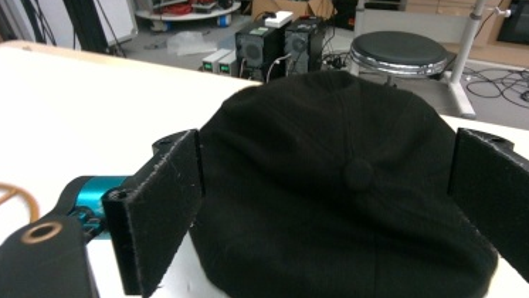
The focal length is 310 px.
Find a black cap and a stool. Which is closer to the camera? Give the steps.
Black cap: at (333, 193), depth ≈ 18.5 cm
Stool: at (400, 54), depth ≈ 96.4 cm
Comparison: 18.5 < 96.4
Closer to the camera: black cap
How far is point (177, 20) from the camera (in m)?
2.738
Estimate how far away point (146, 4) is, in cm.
261.0
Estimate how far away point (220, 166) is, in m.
0.229
